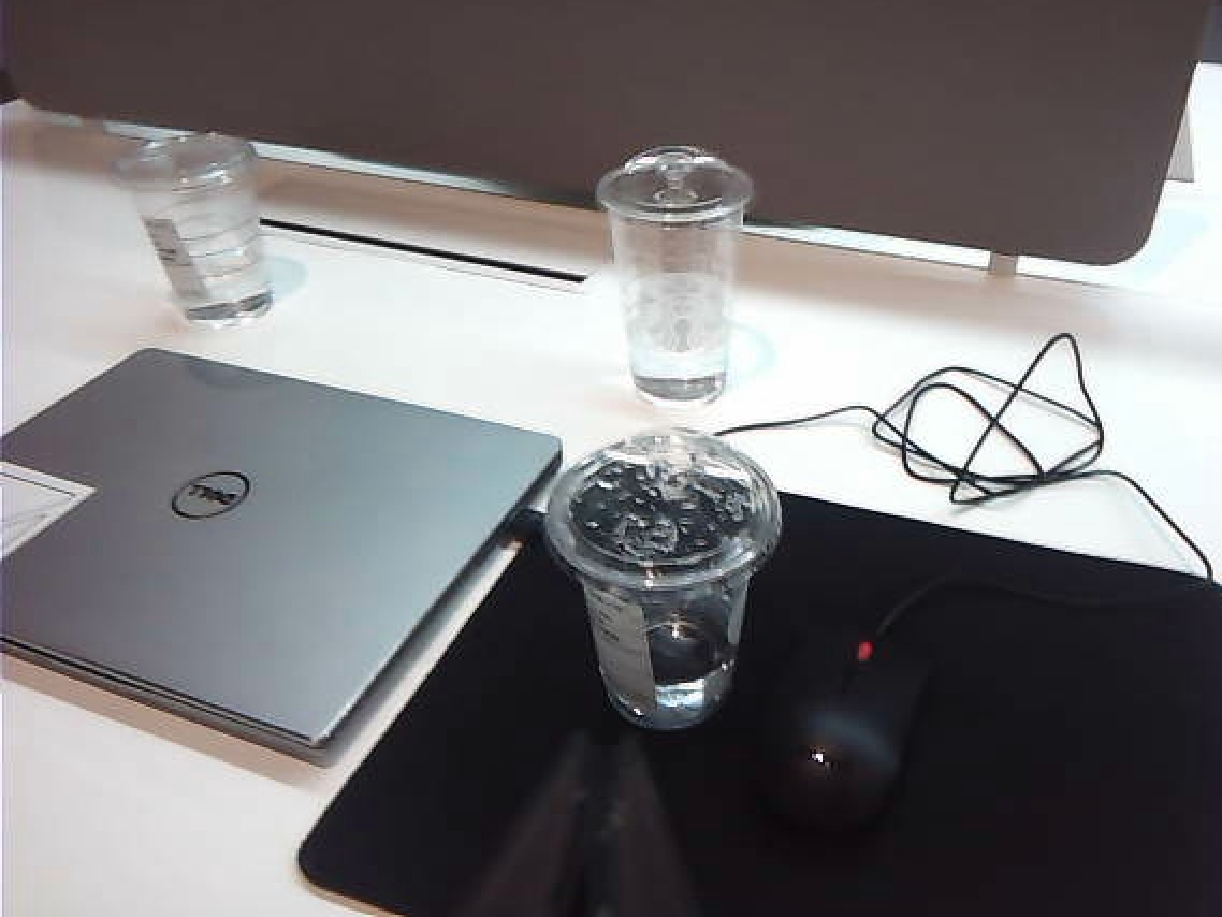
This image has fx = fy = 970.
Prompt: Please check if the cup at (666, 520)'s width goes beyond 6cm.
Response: Yes

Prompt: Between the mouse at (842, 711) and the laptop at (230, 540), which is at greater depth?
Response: The laptop

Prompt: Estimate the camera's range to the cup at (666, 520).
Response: 38.8cm

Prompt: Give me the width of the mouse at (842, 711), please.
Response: 5.8cm

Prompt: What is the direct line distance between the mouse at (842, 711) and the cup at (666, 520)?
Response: 11.1cm

